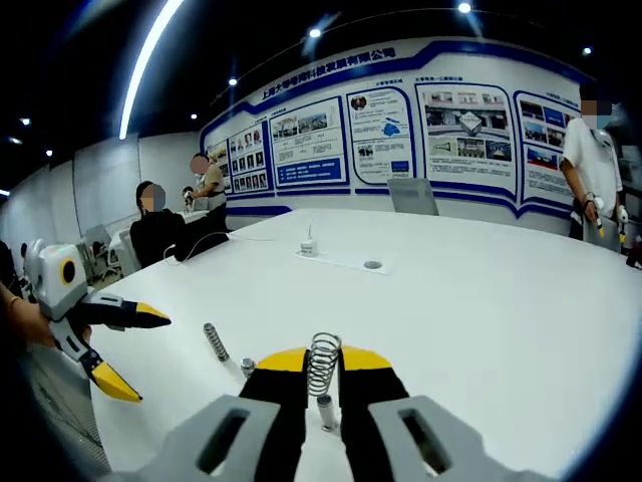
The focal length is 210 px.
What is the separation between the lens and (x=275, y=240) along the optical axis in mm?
705

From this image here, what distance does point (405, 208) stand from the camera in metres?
1.29

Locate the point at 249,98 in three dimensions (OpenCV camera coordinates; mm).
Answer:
(-1228, -2423, 2635)

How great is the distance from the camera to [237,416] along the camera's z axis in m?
0.05

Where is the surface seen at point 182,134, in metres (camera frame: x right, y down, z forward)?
(-3.231, -2.580, 3.434)

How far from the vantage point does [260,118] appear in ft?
8.74

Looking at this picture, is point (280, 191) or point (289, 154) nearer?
point (289, 154)

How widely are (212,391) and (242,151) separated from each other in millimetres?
3665

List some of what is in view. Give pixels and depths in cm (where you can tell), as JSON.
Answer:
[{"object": "bare pin", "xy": [324, 411], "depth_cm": 12.5}, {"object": "spring", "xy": [322, 365]}]

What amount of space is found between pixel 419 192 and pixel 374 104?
1.17m

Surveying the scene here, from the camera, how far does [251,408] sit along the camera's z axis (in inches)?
1.90

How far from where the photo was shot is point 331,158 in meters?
2.32

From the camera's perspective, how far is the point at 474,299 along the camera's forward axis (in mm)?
289

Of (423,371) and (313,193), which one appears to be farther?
(313,193)

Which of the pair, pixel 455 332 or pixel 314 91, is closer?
pixel 455 332

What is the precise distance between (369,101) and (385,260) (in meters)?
2.07

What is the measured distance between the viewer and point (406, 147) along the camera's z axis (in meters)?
1.79

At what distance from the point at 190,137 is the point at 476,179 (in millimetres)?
5340
